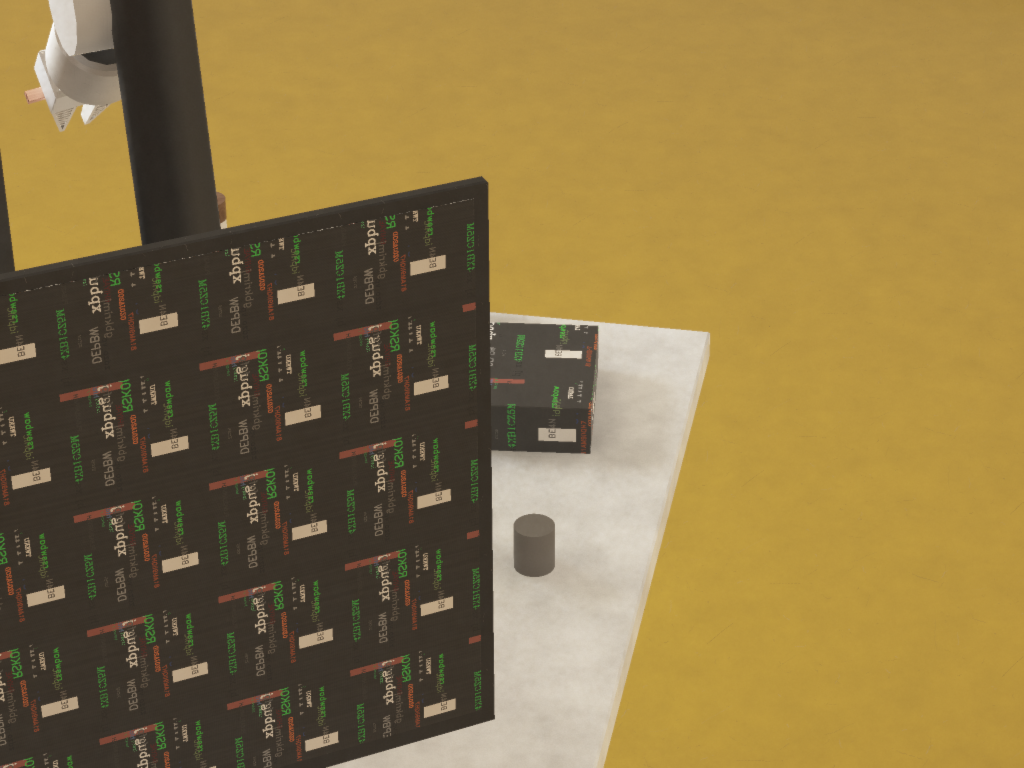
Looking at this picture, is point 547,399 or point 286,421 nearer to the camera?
point 286,421

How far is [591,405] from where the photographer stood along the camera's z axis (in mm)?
2105

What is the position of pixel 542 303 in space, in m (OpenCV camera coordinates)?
(0.045, -0.120, 3.712)

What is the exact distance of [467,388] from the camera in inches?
57.51

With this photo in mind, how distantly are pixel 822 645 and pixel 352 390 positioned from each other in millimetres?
1657

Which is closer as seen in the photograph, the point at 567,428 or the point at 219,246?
the point at 219,246

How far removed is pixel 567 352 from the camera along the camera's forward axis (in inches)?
85.81

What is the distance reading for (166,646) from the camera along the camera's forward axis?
57.43 inches

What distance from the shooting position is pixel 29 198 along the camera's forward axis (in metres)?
4.020

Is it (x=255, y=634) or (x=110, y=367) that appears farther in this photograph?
(x=255, y=634)

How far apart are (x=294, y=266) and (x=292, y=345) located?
4.9 cm

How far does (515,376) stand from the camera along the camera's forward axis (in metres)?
2.145

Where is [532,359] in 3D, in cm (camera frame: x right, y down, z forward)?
(1.8, -2.1, 216.9)

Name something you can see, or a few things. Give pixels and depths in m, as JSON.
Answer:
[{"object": "cylinder", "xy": [534, 545], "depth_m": 1.953}]

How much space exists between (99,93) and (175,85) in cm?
14.8

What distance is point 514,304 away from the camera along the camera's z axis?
3.710 meters

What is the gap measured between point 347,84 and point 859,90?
89.6cm

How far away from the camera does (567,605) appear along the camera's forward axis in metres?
1.936
